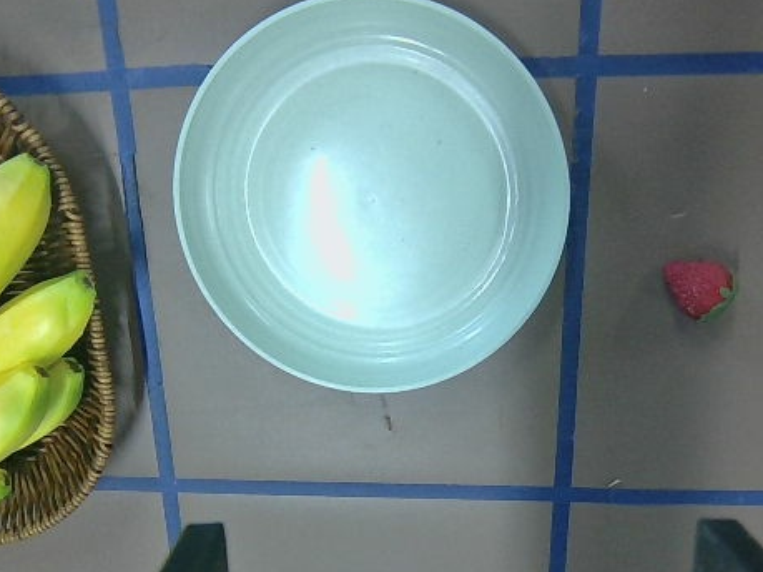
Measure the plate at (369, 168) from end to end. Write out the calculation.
Actual size ≈ 19.7 cm
Opposite edges: (281, 11), (461, 371)
Size in the image = √((461 - 281)² + (371 - 11)²) = 402 px
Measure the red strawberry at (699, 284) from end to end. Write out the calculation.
Actual size ≈ 2.9 cm
Opposite edges: (699, 261), (699, 320)
Size in the image = 320 - 261 = 59 px
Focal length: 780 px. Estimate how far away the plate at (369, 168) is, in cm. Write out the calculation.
Depth = focal length × actual size / size in the image = 780 × 19.7 / 402 = 38.2 cm
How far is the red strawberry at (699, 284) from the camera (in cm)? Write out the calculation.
Depth = focal length × actual size / size in the image = 780 × 2.9 / 59 = 38.3 cm
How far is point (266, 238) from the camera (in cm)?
41.4
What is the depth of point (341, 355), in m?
0.424
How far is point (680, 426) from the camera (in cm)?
43.9
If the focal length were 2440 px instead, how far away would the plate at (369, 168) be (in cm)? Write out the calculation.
Depth = focal length × actual size / size in the image = 2440 × 19.7 / 402 = 119.6 cm
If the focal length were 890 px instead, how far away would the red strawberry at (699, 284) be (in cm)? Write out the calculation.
Depth = focal length × actual size / size in the image = 890 × 2.9 / 59 = 43.7 cm
